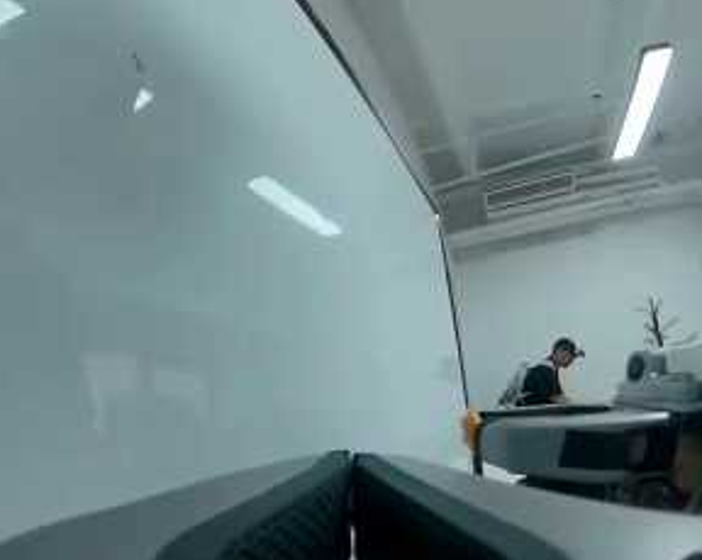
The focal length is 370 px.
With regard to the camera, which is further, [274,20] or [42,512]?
[274,20]

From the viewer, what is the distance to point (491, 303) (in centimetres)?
407.4

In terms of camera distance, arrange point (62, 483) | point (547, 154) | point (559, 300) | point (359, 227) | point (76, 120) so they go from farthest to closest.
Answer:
point (559, 300), point (547, 154), point (359, 227), point (76, 120), point (62, 483)

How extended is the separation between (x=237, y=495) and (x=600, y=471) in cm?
18.0

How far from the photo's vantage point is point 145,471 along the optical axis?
0.123 m

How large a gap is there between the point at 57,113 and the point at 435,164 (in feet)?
13.062

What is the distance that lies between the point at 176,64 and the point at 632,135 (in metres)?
3.317

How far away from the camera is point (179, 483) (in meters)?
0.135

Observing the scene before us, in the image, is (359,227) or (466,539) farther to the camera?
(359,227)

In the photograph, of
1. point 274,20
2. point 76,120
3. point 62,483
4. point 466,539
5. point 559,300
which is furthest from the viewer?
point 559,300

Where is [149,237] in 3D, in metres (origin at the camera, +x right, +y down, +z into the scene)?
(-0.088, -0.018, 0.149)

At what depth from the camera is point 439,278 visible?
30.69 inches

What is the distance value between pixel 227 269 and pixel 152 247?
4.8 cm

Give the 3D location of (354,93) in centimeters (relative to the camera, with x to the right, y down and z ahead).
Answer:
(0.5, -26.0, 47.7)

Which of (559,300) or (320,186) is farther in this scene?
(559,300)

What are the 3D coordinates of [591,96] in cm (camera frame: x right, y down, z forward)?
(220.6, -168.4, 281.0)

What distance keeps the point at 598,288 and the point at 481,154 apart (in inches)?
77.15

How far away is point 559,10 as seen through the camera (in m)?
2.032

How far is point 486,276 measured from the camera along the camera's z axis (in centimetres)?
417.2

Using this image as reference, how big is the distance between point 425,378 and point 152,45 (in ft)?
1.629

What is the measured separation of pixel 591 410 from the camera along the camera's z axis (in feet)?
0.678

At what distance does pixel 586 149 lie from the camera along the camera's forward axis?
3.402 metres

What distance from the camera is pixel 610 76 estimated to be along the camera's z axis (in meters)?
2.564
